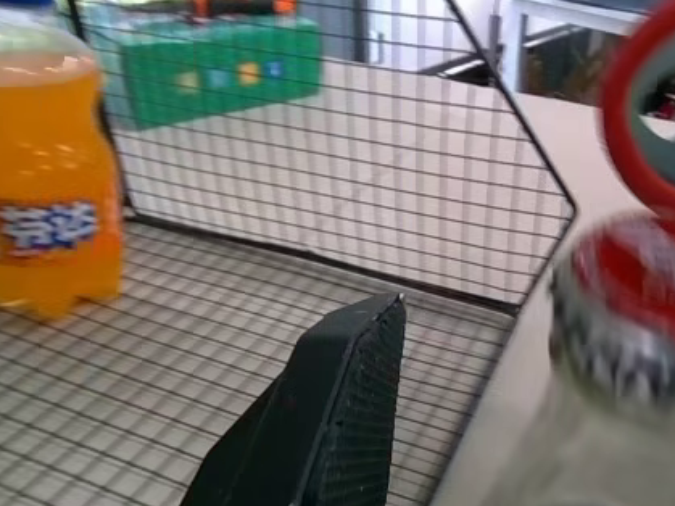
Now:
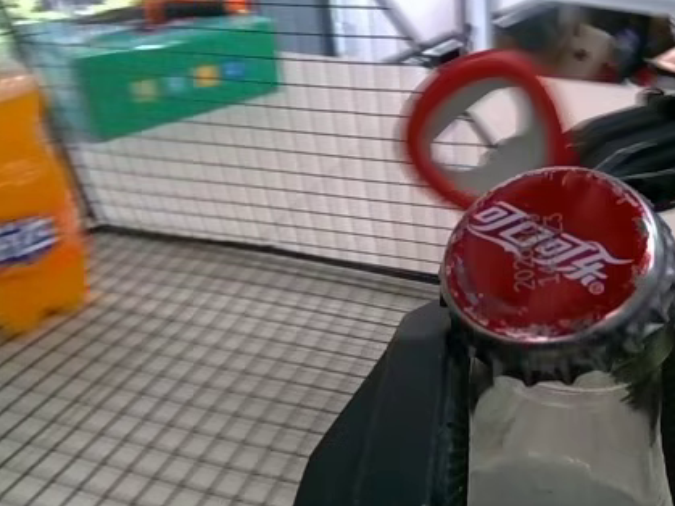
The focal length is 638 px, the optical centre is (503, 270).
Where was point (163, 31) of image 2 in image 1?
[211, 25]
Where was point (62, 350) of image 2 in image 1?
[92, 339]
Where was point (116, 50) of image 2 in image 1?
[163, 40]
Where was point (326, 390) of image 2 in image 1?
hidden
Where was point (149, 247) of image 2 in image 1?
[184, 241]
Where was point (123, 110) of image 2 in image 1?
[163, 100]
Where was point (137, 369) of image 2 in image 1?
[168, 367]
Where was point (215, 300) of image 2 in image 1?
[249, 302]
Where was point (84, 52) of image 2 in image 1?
[131, 39]
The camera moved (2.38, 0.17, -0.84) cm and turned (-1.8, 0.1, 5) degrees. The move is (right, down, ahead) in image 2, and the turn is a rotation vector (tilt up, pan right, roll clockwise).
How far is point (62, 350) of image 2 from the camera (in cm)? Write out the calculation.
Match in image 1: (92, 339)
Lens distortion: too large to triangulate
Estimated depth ≈ 30.9 cm
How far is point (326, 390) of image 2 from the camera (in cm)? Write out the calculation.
Match in image 1: hidden, so can't triangulate
Estimated depth ≈ 28.8 cm
